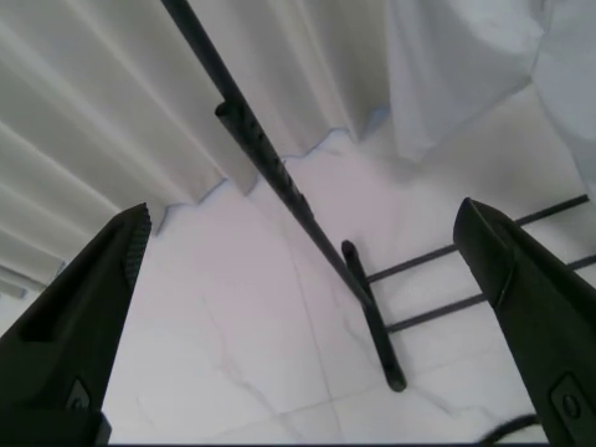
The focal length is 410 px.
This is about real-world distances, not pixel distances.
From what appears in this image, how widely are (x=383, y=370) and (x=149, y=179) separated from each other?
972 mm

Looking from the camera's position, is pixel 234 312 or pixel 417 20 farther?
pixel 234 312

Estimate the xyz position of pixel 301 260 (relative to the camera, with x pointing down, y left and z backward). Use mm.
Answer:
(113, -9, -1234)

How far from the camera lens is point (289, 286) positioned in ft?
3.95

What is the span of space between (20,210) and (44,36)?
0.62 m

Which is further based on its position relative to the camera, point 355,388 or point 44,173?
point 44,173

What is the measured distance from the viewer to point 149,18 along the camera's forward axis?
37.68 inches

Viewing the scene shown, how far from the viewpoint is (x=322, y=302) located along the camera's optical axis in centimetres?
114.1

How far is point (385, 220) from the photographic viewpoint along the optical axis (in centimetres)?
119.4

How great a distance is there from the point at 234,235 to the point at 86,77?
0.65 meters

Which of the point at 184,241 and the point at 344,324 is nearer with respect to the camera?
the point at 344,324

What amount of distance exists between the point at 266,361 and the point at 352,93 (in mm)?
832

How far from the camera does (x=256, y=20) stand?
3.375ft

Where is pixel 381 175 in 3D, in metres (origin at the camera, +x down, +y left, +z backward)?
(-0.149, -0.262, -1.277)

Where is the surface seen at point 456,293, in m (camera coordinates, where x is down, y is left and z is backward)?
(0.175, -0.392, -1.019)

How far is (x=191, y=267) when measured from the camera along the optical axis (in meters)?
1.37

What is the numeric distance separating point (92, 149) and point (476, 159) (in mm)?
1150

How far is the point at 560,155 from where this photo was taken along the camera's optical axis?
42.96 inches

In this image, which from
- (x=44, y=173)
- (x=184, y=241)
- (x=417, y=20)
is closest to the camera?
(x=417, y=20)

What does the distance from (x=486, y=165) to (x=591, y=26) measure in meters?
0.74

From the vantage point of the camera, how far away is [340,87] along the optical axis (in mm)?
1194

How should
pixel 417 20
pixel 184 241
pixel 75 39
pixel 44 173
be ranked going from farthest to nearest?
1. pixel 184 241
2. pixel 44 173
3. pixel 75 39
4. pixel 417 20

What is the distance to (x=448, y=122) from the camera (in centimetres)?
74.2
